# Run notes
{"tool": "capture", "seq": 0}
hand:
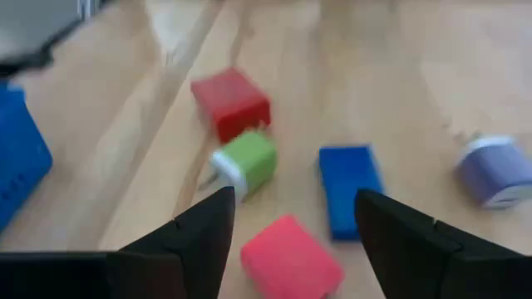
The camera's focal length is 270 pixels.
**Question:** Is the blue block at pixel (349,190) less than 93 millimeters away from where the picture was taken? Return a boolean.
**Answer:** False

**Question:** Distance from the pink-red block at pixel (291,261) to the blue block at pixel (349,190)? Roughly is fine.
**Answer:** About 61 millimeters, straight-line.

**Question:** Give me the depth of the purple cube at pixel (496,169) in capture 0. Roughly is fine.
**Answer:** That's 154 millimeters.

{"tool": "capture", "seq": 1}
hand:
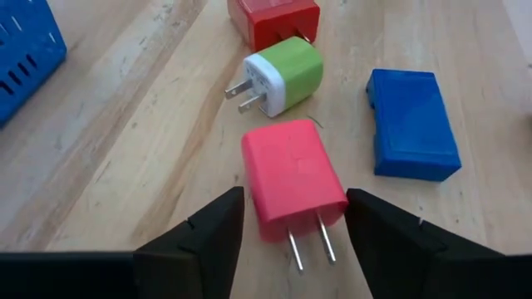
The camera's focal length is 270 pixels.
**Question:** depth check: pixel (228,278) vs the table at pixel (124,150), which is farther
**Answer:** Farther: the table at pixel (124,150)

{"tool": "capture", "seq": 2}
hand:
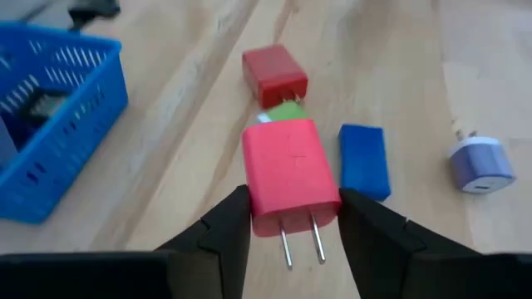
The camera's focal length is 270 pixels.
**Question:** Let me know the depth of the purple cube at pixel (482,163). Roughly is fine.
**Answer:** Approximately 195 millimeters.

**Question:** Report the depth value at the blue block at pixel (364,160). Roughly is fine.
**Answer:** It's about 208 millimeters away.

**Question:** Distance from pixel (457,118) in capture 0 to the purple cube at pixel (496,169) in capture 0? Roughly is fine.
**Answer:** approx 83 millimeters

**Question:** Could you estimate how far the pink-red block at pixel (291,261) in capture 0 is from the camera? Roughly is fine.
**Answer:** It's about 121 millimeters away.

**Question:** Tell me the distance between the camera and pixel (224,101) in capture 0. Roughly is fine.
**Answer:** I'd estimate 204 millimeters.

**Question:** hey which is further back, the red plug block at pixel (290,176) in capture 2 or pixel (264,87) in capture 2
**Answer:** Pixel (264,87) in capture 2 is further away.

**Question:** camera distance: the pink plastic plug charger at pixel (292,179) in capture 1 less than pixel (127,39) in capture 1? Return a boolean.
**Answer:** True

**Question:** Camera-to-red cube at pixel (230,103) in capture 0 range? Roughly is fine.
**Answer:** I'd say 202 millimeters.

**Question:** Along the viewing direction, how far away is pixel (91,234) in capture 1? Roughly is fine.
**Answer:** 119 millimeters from the camera.

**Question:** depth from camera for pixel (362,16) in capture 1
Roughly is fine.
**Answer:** It's 208 millimeters away.

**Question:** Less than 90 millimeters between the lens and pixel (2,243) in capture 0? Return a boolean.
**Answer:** False

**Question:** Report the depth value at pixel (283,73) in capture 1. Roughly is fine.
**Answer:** It's about 134 millimeters away.

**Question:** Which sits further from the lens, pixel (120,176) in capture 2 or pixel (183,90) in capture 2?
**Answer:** Pixel (183,90) in capture 2 is deeper.

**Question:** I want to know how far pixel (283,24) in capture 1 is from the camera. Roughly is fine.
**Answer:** Roughly 166 millimeters.

